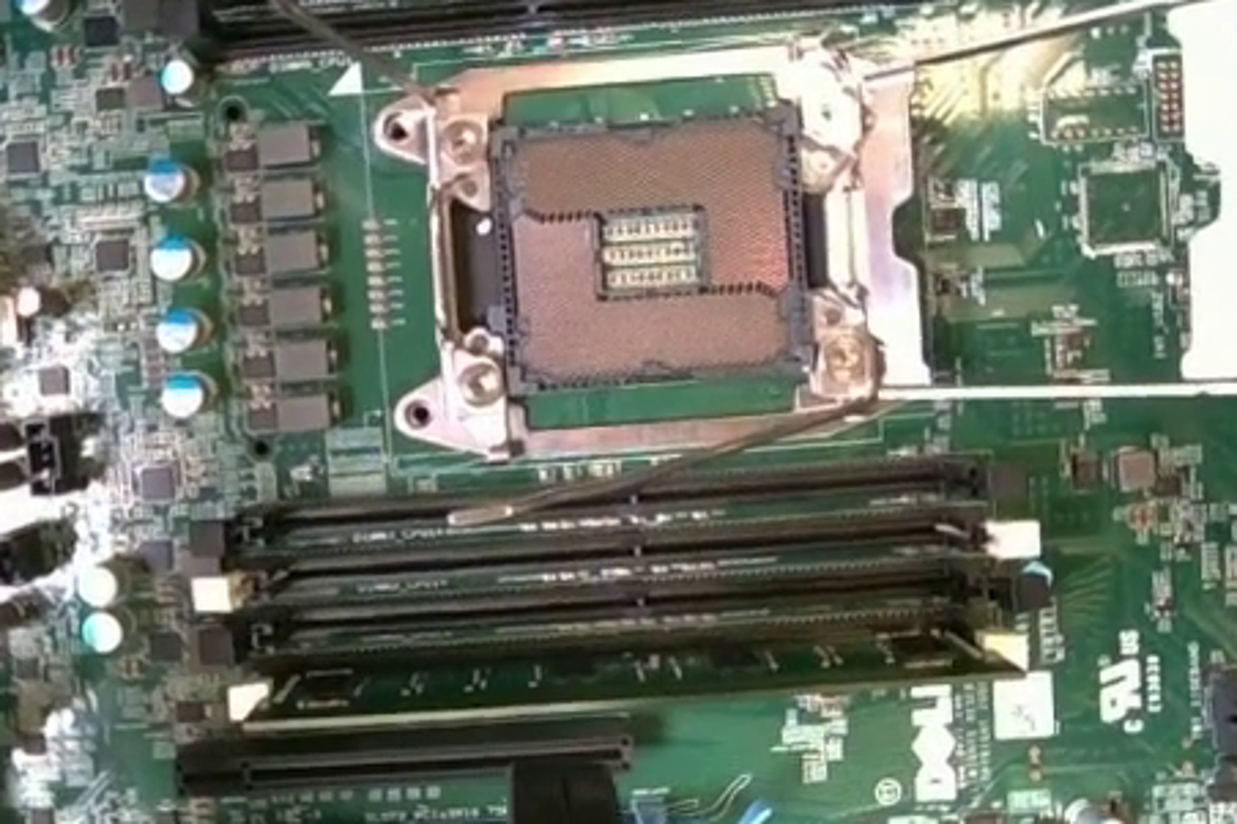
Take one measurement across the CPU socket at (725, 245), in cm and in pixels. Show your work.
Actual size ~ 8.6 cm
Edges: (434, 266), (890, 234)
Size in pixels = sqrt((890 - 434)**2 + (266 - 234)**2) = 457 px
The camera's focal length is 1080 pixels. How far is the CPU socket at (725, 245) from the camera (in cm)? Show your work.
Depth = focal length * actual size / size in pixels = 1080 * 8.6 / 457 = 20.3 cm
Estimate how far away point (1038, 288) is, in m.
0.209
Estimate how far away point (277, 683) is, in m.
0.207
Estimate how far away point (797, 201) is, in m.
0.207
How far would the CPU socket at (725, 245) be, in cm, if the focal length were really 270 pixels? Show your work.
Depth = focal length * actual size / size in pixels = 270 * 8.6 / 457 = 5.1 cm
